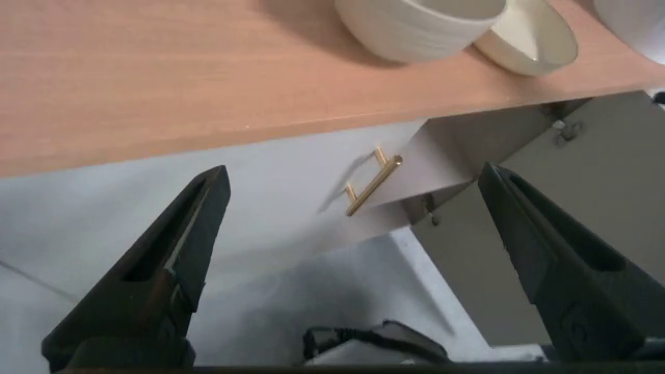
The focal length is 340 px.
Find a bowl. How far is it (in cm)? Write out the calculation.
Position in the image: (411, 30)
Opposite edges: (350, 31), (485, 31)
Apparent size = 485 − 350 = 135 px
Actual size ≈ 10.4 cm
Distance = focal length × actual size ÷ apparent size = 340 × 10.4 ÷ 135 = 26.2 cm
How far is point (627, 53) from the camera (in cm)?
52.1
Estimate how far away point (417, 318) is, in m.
1.048
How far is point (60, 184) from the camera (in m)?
0.204
